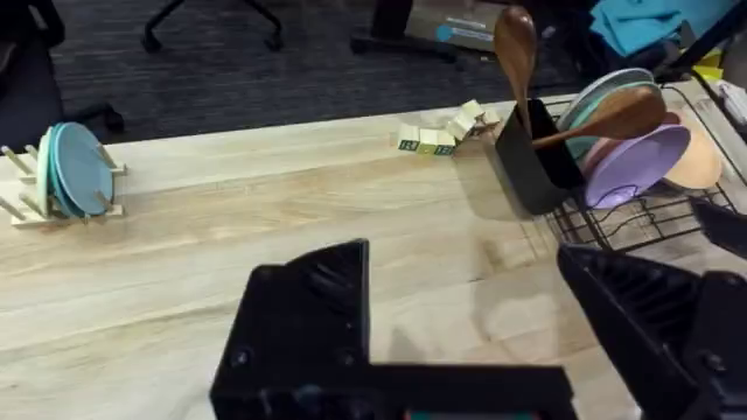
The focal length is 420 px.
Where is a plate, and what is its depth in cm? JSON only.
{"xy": [84, 173], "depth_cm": 53.0}
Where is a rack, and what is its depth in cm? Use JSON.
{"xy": [657, 216], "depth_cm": 75.4}
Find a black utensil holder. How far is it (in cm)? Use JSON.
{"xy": [543, 174], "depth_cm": 59.8}
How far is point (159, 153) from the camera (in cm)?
63.7
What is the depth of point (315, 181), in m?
0.663
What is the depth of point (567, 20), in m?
2.292
